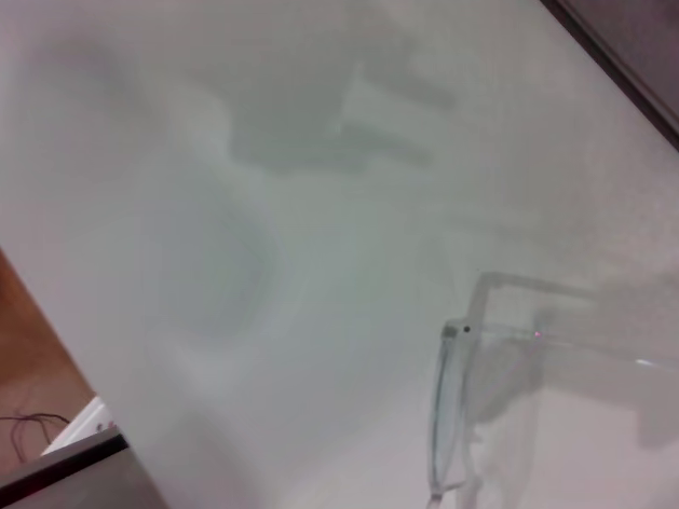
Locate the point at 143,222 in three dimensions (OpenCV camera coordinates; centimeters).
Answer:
(-9.8, -1.6, 32.8)

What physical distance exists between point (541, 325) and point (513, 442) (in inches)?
2.04

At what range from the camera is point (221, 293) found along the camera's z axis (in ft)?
1.043

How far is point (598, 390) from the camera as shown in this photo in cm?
26.7

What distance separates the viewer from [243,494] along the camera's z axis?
0.327 metres

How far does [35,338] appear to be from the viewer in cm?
145.9

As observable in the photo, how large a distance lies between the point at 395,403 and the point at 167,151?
6.35 inches

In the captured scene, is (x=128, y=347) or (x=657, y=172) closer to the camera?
(x=657, y=172)

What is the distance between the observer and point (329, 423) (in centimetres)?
30.5

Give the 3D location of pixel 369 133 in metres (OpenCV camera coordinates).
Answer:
(0.013, -0.053, 0.286)

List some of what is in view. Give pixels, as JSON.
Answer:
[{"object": "case", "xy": [634, 42]}]

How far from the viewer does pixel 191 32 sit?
30.9 centimetres

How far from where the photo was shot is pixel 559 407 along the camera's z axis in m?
0.272

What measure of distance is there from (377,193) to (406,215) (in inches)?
0.64

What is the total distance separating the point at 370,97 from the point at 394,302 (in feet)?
0.297

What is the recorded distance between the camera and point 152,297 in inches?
13.02

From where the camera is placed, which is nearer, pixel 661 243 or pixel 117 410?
pixel 661 243

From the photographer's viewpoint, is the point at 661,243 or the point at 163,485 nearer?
the point at 661,243
